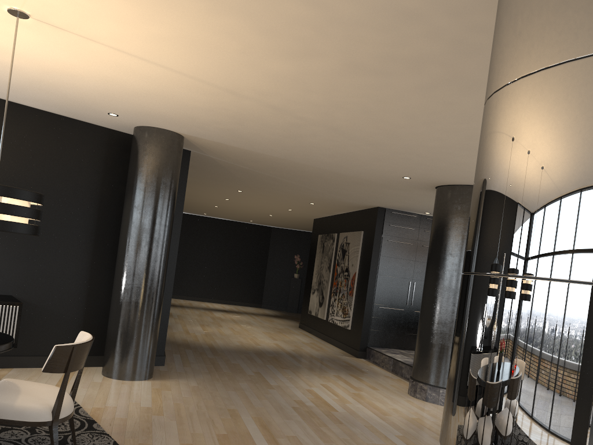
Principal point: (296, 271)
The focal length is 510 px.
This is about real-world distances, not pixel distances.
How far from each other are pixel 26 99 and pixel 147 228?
169cm

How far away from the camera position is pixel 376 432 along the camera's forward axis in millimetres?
4823

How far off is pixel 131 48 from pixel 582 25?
2879 millimetres

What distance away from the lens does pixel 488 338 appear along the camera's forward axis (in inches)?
59.7

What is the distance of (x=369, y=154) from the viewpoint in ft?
17.8

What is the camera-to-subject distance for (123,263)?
217 inches

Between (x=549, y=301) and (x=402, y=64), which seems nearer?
(x=549, y=301)

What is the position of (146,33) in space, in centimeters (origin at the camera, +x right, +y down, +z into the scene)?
(-92, -146, 313)

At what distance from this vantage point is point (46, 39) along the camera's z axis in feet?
11.3

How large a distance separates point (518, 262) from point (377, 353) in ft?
24.5

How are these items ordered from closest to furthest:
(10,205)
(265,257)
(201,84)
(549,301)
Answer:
(549,301) < (10,205) < (201,84) < (265,257)

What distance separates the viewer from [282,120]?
4591 millimetres

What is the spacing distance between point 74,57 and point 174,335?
19.5ft

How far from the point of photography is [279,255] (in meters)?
17.0

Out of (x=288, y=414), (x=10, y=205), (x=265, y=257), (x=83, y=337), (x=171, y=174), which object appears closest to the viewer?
(x=10, y=205)

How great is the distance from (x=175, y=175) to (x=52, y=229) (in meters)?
1.43

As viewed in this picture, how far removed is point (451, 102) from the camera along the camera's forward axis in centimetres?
362

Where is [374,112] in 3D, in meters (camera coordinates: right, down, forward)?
(0.62, -1.26, 4.05)

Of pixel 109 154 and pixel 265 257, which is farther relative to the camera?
pixel 265 257

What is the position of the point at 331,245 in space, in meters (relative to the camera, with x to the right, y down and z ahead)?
(0.76, -0.57, 11.13)

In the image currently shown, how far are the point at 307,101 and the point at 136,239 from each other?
253 cm

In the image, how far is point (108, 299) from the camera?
5.96 metres
